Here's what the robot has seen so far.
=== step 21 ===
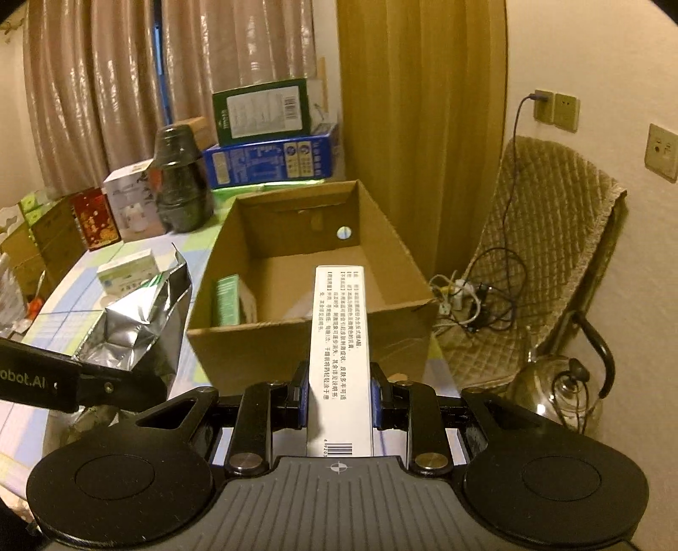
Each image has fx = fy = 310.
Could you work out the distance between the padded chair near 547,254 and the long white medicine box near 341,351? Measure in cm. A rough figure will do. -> 69 cm
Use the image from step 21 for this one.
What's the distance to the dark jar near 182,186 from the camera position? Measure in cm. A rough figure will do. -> 62 cm
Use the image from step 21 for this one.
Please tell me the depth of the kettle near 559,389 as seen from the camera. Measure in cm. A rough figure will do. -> 45 cm
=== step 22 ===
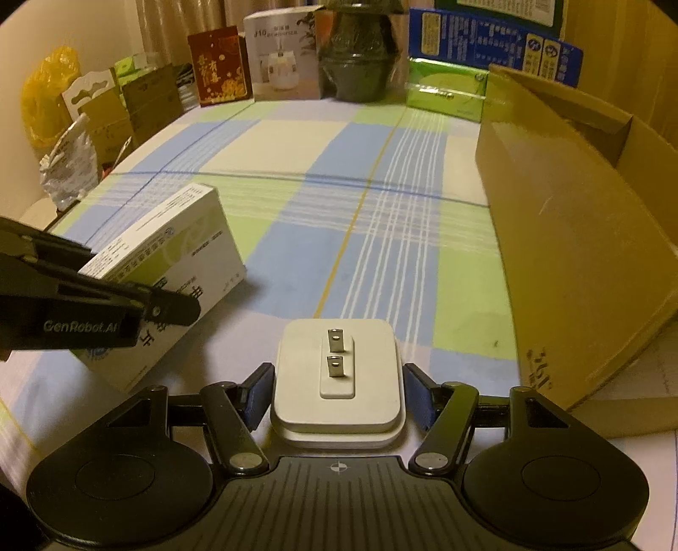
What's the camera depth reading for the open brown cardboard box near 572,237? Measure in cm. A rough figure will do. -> 12 cm
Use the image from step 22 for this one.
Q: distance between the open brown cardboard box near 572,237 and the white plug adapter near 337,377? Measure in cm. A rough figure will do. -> 12 cm
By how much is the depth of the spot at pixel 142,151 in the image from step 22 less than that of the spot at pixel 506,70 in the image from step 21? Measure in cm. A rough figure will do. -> 24 cm
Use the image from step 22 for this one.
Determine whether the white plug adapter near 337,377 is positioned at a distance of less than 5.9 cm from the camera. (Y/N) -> N
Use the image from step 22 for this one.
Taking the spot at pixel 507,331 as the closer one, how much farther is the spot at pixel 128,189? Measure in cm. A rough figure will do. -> 15 cm
